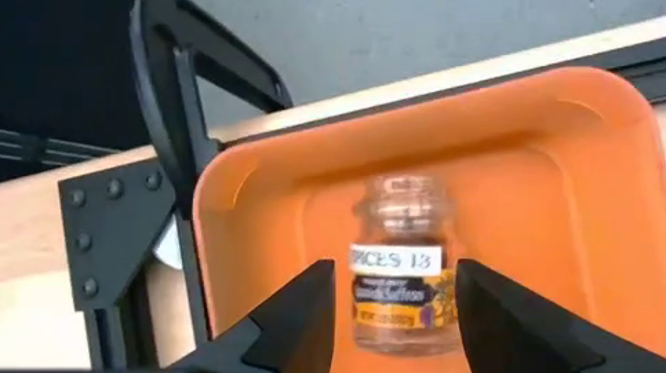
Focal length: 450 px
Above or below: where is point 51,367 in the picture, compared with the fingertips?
below
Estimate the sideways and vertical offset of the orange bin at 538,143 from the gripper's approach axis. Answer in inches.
2.4 right, then 0.8 up
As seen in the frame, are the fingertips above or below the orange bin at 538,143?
below
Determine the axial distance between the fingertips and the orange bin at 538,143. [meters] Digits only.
0.071
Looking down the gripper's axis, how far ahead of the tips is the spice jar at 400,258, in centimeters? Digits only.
2.7
